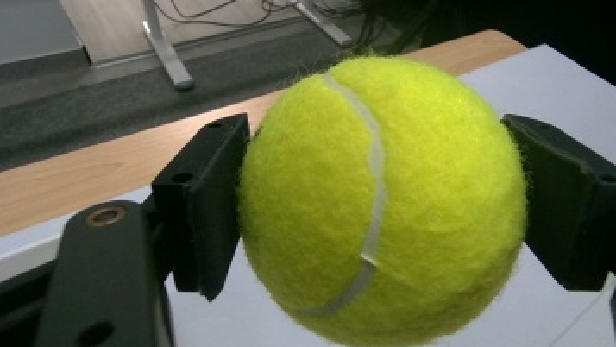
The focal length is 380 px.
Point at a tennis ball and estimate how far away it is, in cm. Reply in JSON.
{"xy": [382, 190], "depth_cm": 7.1}
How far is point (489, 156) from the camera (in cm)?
7.9
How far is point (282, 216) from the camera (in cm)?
7.9
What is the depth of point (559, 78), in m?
0.567
